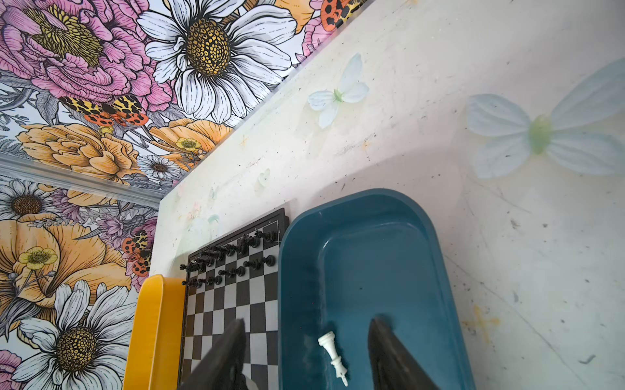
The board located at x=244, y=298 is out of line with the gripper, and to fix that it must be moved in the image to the right.
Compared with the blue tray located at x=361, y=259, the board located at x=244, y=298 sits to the left in the photo.
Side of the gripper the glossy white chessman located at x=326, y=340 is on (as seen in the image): right
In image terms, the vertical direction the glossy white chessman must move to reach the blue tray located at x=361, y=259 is up.
